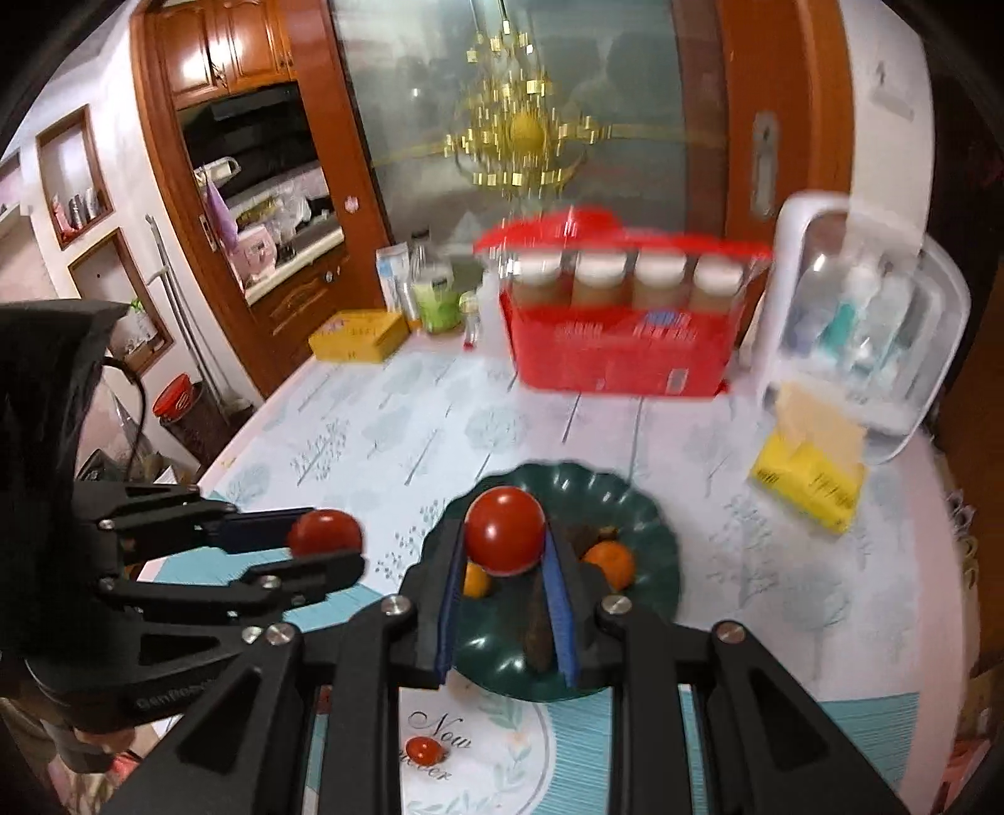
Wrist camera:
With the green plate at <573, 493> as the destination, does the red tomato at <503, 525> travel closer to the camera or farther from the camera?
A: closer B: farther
B
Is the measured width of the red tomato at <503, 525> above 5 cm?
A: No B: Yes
A
